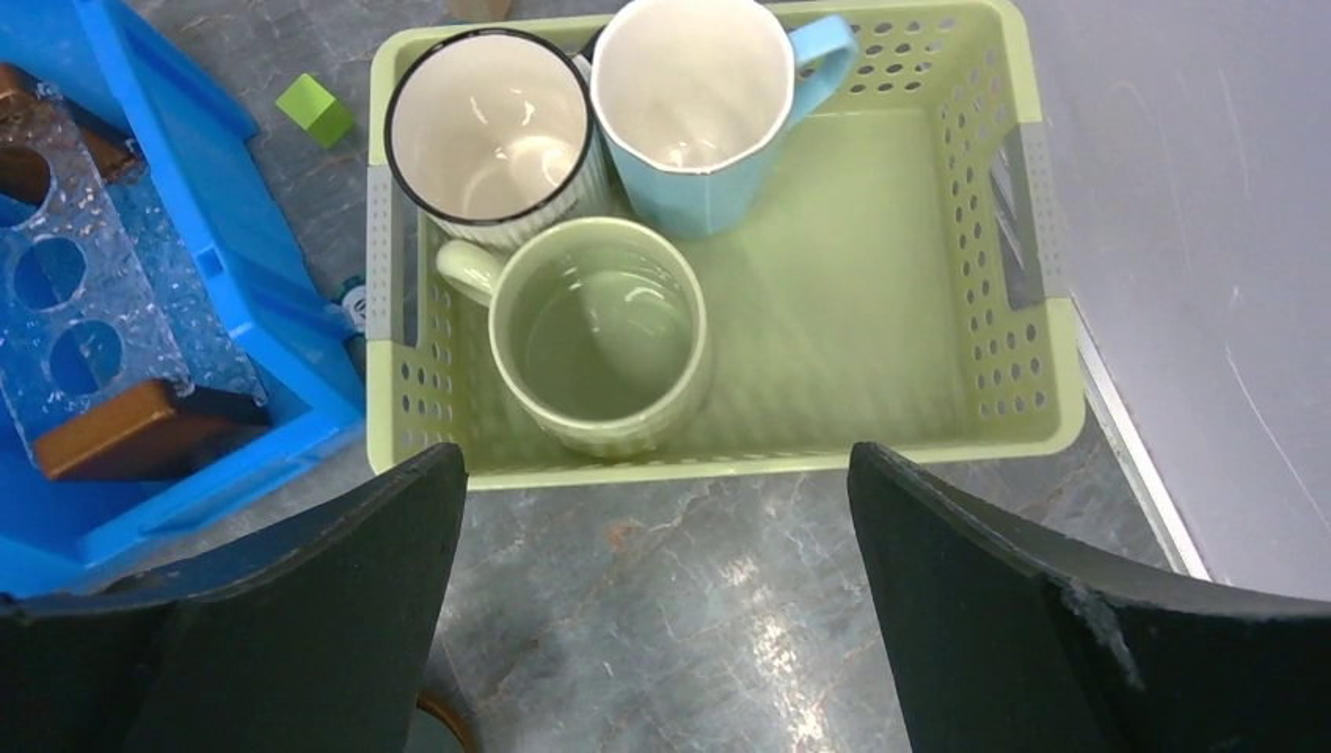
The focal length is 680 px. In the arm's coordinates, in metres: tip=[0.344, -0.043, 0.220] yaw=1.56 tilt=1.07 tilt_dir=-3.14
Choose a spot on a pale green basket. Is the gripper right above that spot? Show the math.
Pale green basket: pixel (879, 345)
Spot straight below the gripper: (665, 475)
Gap right in the picture ≈ 0.113 m
Gap up in the picture ≈ 0.072 m
Picture right, in the arm's axes = (cos(yaw), sin(yaw)) = (cos(1.56), sin(1.56)) = (0.011, 1.000)
Picture up, in the arm's axes = (-sin(yaw), cos(yaw)) = (-1.000, 0.011)
Move = gap right × picture right + gap up × picture up = 0.113 × (0.011, 1.000) + 0.072 × (-1.000, 0.011) = (-0.071, 0.114) m
Target = tip + move = (0.344, -0.043) + (-0.071, 0.114) = (0.273, 0.071) m
Distance to move = √((-0.071)² + 0.114²) = 0.134 m
Lined up (within 0.02 m)? 0.134 ≥ 0.02, so no
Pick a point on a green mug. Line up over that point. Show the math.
Green mug: pixel (594, 297)
Spot straight below the gripper: (665, 475)
Gap right in the picture ≈ -0.039 m
Gap up in the picture ≈ 0.097 m
Picture right, in the arm's axes = (cos(yaw), sin(yaw)) = (cos(1.56), sin(1.56)) = (0.011, 1.000)
Picture up, in the arm's axes = (-sin(yaw), cos(yaw)) = (-1.000, 0.011)
Move = gap right × picture right + gap up × picture up = -0.039 × (0.011, 1.000) + 0.097 × (-1.000, 0.011) = (-0.097, -0.038) m
Target = tip + move = (0.344, -0.043) + (-0.097, -0.038) = (0.247, -0.081) m
Distance to move = √((-0.097)² + (-0.038)²) = 0.104 m
Lined up to begin with (within 0.02 m)? 0.104 ≥ 0.02, so no
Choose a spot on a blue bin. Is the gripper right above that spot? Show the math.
Blue bin: pixel (76, 526)
Spot straight below the gripper: (665, 475)
Gap right in the picture ≈ -0.267 m
Gap up in the picture ≈ -0.022 m
Picture right, in the arm's axes = (cos(yaw), sin(yaw)) = (cos(1.56), sin(1.56)) = (0.011, 1.000)
Picture up, in the arm's axes = (-sin(yaw), cos(yaw)) = (-1.000, 0.011)
Move = gap right × picture right + gap up × picture up = -0.267 × (0.011, 1.000) + (-0.022) × (-1.000, 0.011) = (0.019, -0.267) m
Target = tip + move = (0.344, -0.043) + (0.019, -0.267) = (0.363, -0.310) m
Distance to move = √(0.019² + (-0.267)²) = 0.268 m
Lined up (within 0.02 m)? 0.268 ≥ 0.02, so no
